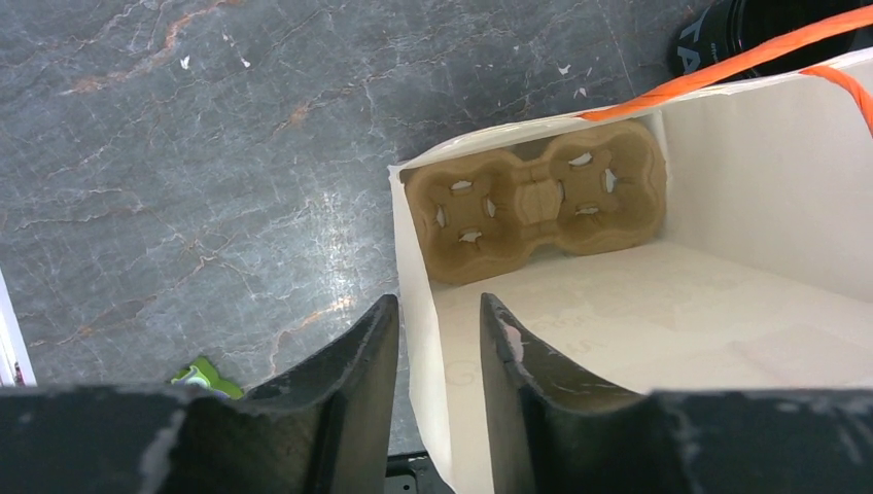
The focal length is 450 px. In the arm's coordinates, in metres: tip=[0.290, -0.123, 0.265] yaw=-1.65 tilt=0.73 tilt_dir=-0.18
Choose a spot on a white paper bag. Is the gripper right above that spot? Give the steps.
White paper bag: pixel (729, 306)
Where the gripper would land: (416, 225)
Error right in the picture ≈ 0.141 m
Error up in the picture ≈ -0.018 m
Picture right, in the arm's axes = (cos(yaw), sin(yaw)) = (cos(-1.65), sin(-1.65)) = (-0.079, -0.997)
Picture up, in the arm's axes = (-sin(yaw), cos(yaw)) = (0.997, -0.079)
Move = error right * picture right + error up * picture up = 0.141 * (-0.079, -0.997) + (-0.018) * (0.997, -0.079) = (-0.029, -0.139) m
Target = tip + move = (0.290, -0.123) + (-0.029, -0.139) = (0.261, -0.262) m
Length of the move = sqrt((-0.029)^2 + (-0.139)^2) = 0.142 m
Lined up (within 0.02 m)? 0.142 >= 0.02, so no
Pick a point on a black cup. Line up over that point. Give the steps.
Black cup: pixel (737, 23)
Where the gripper would land: (416, 225)
Error right in the picture ≈ 0.212 m
Error up in the picture ≈ 0.143 m
Picture right, in the arm's axes = (cos(yaw), sin(yaw)) = (cos(-1.65), sin(-1.65)) = (-0.079, -0.997)
Picture up, in the arm's axes = (-sin(yaw), cos(yaw)) = (0.997, -0.079)
Move = error right * picture right + error up * picture up = 0.212 * (-0.079, -0.997) + 0.143 * (0.997, -0.079) = (0.126, -0.223) m
Target = tip + move = (0.290, -0.123) + (0.126, -0.223) = (0.416, -0.346) m
Length of the move = sqrt(0.126^2 + (-0.223)^2) = 0.256 m
Lined up before the move (within 0.02 m)? 0.256 >= 0.02, so no
